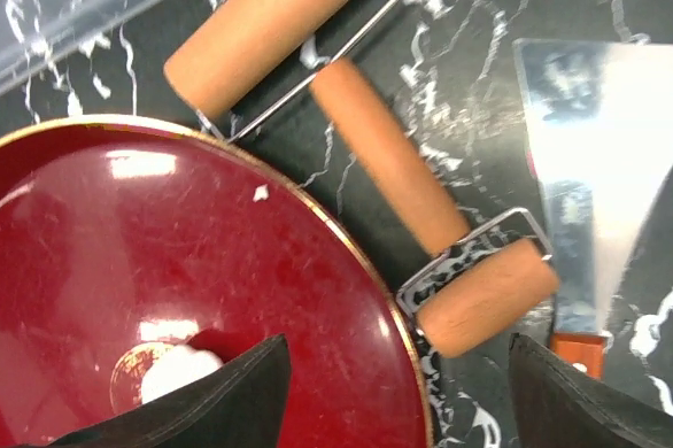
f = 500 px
(1) Report the longest visible dimension of the light-brown wooden cylindrical roller located at column 371, row 131. Round it.
Solution: 4 inches
(2) Please tell me the depth of the light-brown wooden cylindrical roller located at column 371, row 131 as seen from the camera. Round it.
Solution: 8 inches
(3) Find the real distance, not the image one, between the light-brown wooden cylindrical roller located at column 371, row 131 and the wooden handle located at column 489, row 298. Round it.
Solution: 3 inches
